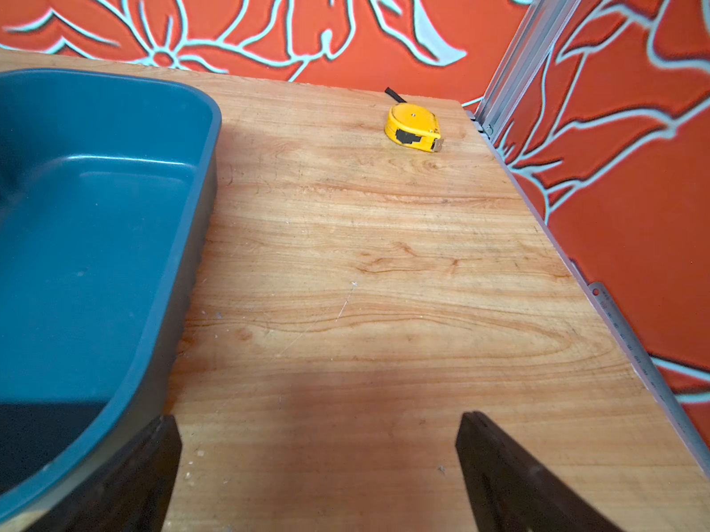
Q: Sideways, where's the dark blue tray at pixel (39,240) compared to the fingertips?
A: left 7.4 inches
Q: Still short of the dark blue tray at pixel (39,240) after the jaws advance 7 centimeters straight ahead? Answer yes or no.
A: yes
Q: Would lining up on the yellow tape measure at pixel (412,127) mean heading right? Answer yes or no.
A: yes
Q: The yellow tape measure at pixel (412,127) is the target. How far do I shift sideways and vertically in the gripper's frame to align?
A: right 3.9 inches, up 2.5 inches
